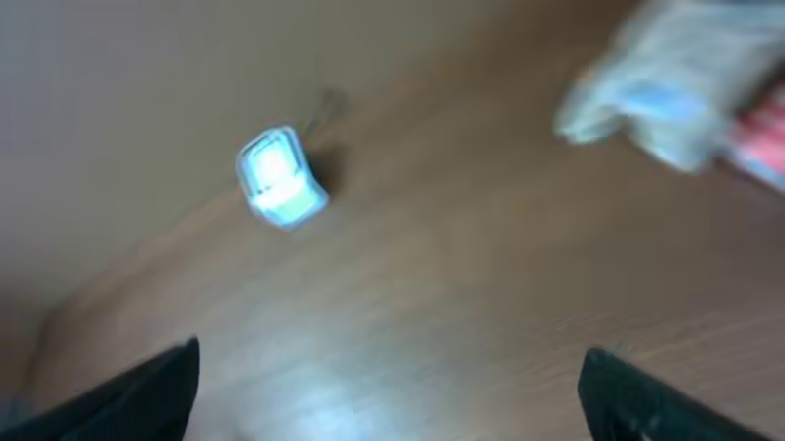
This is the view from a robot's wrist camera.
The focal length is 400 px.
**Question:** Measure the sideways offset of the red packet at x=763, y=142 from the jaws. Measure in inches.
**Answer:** Right by 12.2 in

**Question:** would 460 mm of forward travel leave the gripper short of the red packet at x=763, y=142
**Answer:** Nope

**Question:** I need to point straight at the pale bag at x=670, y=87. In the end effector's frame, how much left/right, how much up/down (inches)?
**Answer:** Right by 10.3 in and up by 1.2 in

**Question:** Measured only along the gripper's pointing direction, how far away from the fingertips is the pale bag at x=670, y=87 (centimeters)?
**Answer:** 31.7 cm

